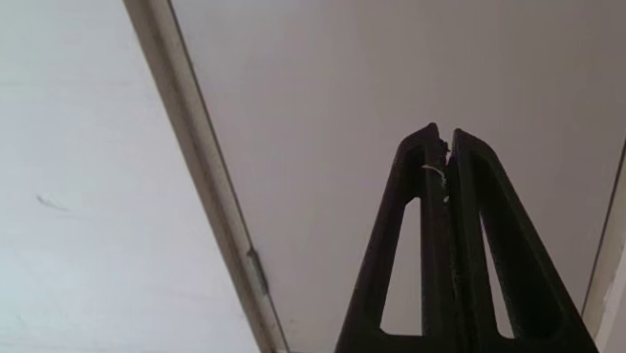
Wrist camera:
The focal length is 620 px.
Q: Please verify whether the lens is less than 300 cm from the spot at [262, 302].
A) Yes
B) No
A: A) Yes
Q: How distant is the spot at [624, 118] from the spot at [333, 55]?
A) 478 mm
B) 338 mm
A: B) 338 mm
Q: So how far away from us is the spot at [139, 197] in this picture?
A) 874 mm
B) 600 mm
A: A) 874 mm
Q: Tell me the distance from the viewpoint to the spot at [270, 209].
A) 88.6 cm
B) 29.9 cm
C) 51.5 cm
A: A) 88.6 cm
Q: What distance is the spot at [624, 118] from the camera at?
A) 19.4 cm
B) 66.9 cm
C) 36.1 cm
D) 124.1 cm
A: B) 66.9 cm
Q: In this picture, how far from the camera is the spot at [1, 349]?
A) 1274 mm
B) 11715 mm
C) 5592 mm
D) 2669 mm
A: A) 1274 mm
